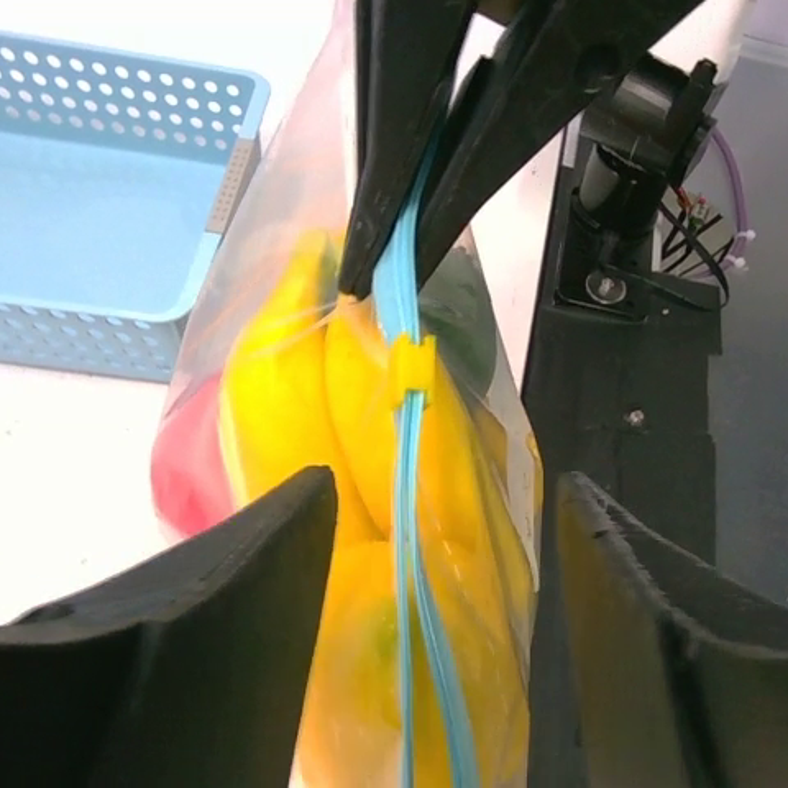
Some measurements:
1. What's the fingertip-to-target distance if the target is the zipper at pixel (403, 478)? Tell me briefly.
Distance from the claw tips to the zipper at pixel (403, 478) is estimated at 0.4 inches.
